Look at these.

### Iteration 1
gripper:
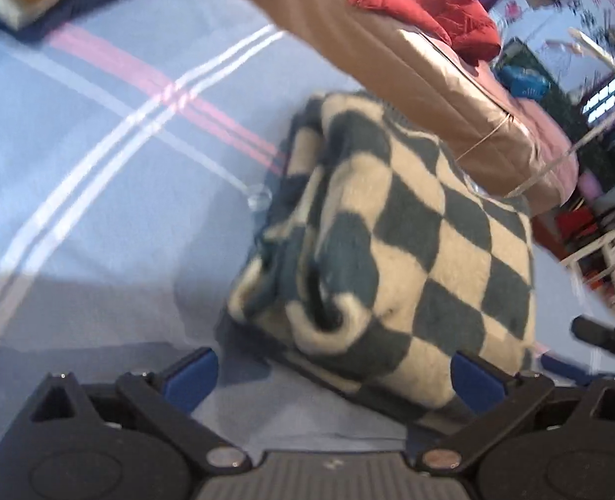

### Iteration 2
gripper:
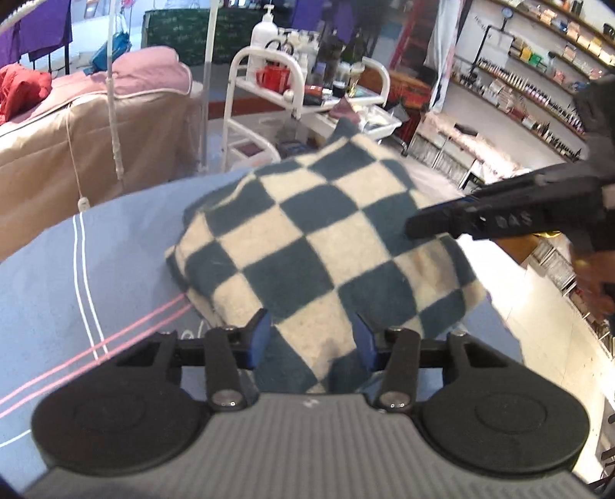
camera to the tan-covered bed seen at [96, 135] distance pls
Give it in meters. ~0.750 meters
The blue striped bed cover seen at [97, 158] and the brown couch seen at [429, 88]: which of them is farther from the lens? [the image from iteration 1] The brown couch
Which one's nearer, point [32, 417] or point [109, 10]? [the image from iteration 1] Point [32, 417]
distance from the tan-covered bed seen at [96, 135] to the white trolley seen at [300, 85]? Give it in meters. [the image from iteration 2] ~0.730 meters
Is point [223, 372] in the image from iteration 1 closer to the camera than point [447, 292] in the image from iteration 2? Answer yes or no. Yes
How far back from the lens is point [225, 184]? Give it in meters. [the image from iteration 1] ~0.237 meters
